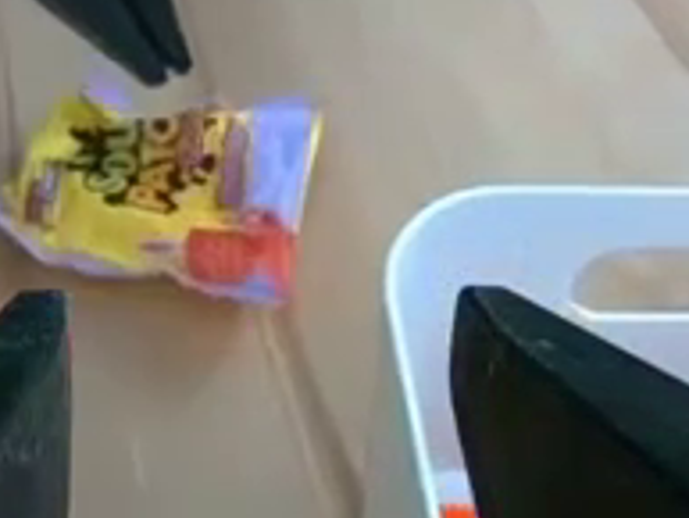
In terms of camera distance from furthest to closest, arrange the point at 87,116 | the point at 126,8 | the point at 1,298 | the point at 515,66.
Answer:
the point at 515,66
the point at 87,116
the point at 1,298
the point at 126,8

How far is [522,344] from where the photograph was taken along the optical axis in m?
0.099

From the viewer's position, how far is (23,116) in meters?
0.309

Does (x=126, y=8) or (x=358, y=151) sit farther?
(x=358, y=151)

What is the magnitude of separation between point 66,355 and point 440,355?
5.08 inches

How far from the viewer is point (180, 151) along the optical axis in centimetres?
28.6

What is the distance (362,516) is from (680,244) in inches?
3.13

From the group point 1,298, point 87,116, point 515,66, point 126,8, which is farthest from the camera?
point 515,66

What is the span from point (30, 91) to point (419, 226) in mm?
166

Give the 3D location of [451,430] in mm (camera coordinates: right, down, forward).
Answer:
(20, 33, 237)

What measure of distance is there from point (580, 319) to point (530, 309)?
116mm

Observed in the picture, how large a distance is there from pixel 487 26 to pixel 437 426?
0.164 m

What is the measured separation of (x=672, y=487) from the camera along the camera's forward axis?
3.03 inches

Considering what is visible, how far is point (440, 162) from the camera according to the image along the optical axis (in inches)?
12.55

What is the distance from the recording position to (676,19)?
374 mm

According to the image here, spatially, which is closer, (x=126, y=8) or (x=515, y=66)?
(x=126, y=8)

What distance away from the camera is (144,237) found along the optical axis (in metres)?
0.272

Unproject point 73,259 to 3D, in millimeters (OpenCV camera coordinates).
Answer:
(-65, 0, 273)

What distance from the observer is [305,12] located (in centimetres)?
35.4

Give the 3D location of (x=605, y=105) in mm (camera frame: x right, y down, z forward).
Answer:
(73, -44, 342)

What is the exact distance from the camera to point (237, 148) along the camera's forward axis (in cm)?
28.8
